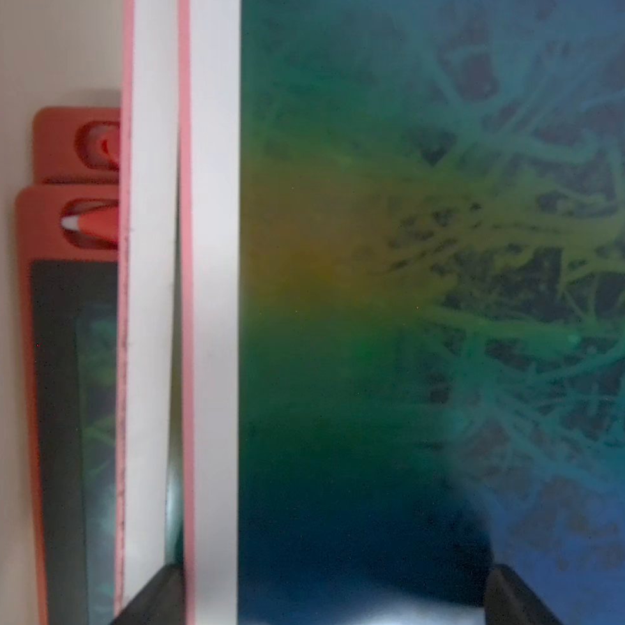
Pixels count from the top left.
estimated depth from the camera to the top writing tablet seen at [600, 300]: 3.4 in
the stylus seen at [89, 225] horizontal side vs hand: Left
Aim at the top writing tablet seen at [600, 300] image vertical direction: Up
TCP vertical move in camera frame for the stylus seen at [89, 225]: Up
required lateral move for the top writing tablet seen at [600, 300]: Right
